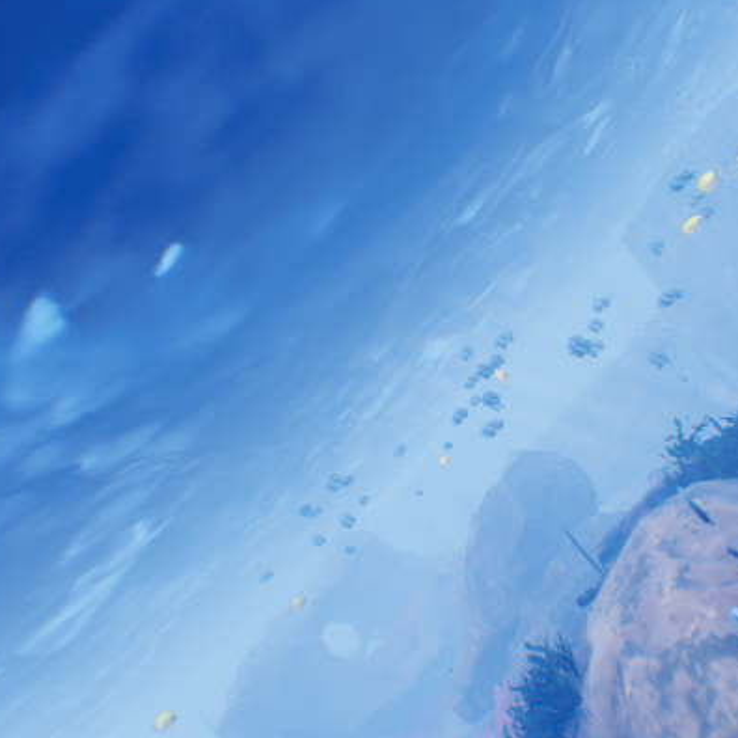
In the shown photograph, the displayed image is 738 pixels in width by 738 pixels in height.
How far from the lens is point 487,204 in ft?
67.2

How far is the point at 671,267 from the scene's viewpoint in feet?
104

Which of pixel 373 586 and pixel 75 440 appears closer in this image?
pixel 75 440

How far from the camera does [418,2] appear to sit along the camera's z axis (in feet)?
35.6

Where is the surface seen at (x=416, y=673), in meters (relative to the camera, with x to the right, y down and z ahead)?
(2.33, 14.75, 27.41)

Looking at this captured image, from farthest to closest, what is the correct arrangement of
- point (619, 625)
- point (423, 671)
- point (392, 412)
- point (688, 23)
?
point (392, 412), point (423, 671), point (688, 23), point (619, 625)

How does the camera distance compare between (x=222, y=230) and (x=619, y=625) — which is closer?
(x=619, y=625)

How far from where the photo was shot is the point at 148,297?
11609 mm

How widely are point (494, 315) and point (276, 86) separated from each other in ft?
88.8

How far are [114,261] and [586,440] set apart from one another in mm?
30473

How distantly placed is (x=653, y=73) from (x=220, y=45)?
20.4m

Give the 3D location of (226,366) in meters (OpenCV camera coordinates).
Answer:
(-3.46, 0.02, 15.75)

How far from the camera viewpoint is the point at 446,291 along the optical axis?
2463cm

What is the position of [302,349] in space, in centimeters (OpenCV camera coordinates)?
(-185, -49, 1845)

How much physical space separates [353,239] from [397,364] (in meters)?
12.6

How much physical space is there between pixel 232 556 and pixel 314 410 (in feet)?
43.1

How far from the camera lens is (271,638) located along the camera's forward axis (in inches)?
1181

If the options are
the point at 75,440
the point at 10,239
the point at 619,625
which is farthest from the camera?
the point at 75,440

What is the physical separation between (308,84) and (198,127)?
2.08 meters

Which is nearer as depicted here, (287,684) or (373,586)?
(287,684)

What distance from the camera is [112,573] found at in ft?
69.0

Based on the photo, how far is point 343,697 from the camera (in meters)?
27.9

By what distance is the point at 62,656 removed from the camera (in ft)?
78.7
